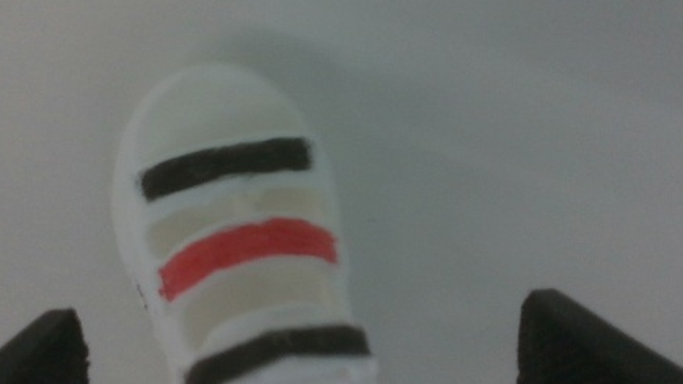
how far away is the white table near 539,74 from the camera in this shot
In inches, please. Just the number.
9.1

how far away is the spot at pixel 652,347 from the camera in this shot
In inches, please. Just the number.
9.3

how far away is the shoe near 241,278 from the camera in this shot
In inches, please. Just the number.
6.2

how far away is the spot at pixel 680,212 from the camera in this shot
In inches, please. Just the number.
9.5

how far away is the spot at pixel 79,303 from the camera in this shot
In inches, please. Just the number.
7.6

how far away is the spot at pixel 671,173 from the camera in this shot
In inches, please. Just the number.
9.5

